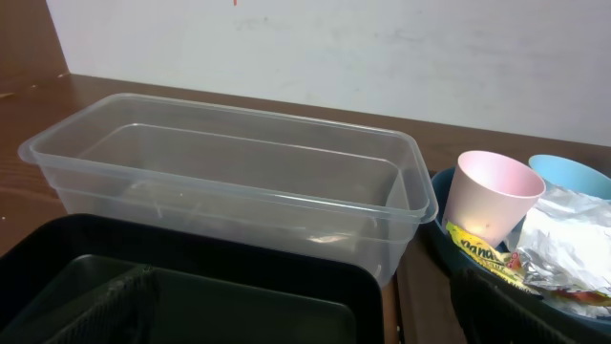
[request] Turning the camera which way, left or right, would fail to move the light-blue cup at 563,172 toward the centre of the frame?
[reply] left
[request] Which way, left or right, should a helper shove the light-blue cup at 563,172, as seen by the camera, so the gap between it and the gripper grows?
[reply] right
